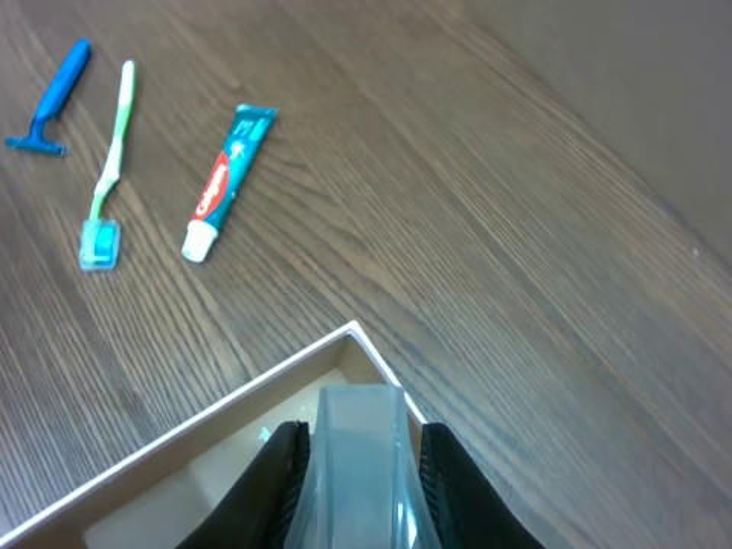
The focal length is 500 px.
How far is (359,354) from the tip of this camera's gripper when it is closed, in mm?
173

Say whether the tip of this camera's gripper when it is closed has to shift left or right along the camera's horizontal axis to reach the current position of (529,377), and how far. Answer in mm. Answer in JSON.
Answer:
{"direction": "right", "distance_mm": 121}

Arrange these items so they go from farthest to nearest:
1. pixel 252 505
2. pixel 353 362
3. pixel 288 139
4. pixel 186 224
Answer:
1. pixel 288 139
2. pixel 186 224
3. pixel 353 362
4. pixel 252 505

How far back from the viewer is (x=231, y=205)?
15.02 inches

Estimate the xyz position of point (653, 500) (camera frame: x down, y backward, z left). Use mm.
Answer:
(155, -339, -197)

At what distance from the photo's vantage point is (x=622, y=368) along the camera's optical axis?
0.374m

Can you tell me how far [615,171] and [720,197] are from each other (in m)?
0.084

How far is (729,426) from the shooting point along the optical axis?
0.368m

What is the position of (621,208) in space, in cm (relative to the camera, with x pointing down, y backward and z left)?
(-5.8, -43.4, -22.4)

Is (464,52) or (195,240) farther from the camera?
(464,52)

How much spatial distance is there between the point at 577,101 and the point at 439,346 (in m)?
0.279

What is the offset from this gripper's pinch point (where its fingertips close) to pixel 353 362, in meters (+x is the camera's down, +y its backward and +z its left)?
(0.017, -0.196, 0.007)

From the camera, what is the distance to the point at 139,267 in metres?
0.352

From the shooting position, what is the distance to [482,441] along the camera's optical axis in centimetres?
33.9

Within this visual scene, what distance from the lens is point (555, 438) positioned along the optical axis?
0.346 metres

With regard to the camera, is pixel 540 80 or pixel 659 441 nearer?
pixel 659 441

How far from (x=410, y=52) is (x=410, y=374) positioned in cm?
30.9

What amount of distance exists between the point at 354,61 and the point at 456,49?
105 mm

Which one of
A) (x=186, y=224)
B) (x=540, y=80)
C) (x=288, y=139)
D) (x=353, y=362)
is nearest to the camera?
(x=353, y=362)

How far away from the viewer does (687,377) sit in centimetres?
37.9

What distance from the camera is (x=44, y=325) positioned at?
327 millimetres

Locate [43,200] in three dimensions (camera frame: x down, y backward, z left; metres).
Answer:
(-0.055, -0.362, 0.239)

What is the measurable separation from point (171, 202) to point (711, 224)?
0.444 m

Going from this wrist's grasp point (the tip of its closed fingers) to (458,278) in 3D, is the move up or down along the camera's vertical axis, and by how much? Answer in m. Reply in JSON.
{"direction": "up", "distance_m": 0.031}

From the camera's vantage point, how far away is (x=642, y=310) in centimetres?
39.7

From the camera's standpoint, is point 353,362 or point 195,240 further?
point 195,240

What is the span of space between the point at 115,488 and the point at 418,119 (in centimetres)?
35.9
